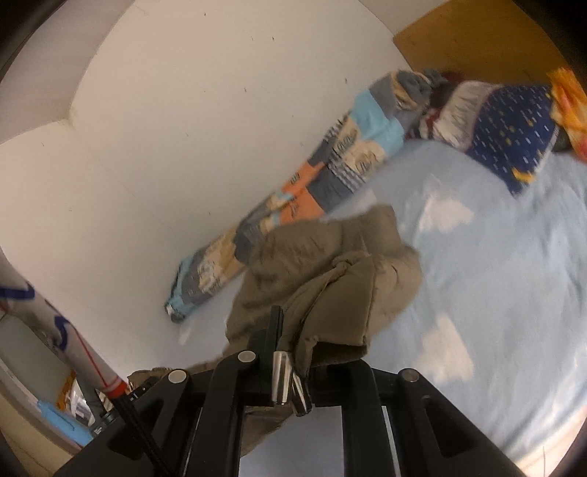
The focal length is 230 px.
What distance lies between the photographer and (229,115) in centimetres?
105.6

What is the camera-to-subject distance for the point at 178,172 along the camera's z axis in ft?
4.123

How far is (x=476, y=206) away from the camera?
0.316 m

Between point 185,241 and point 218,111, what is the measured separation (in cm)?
94.3

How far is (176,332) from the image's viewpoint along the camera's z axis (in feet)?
3.566

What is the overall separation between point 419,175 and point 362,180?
0.231 metres

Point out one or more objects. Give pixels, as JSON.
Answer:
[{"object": "striped pole", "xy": [74, 337]}, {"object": "jacket", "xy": [331, 278]}]

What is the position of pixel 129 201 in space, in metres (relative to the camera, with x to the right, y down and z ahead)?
(-1.162, -0.374, 1.300)

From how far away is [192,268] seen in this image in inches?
47.10

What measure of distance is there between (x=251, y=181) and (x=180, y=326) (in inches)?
36.48

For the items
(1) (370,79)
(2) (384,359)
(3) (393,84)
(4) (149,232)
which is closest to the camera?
(2) (384,359)

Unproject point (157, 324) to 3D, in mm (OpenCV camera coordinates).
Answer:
(-742, 400, 1067)

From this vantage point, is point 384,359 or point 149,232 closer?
point 384,359

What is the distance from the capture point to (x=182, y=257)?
1.489m

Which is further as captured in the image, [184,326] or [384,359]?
[184,326]

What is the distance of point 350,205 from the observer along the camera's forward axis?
70.8 cm

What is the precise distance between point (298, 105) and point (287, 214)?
0.660m

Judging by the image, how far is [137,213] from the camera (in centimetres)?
132.4
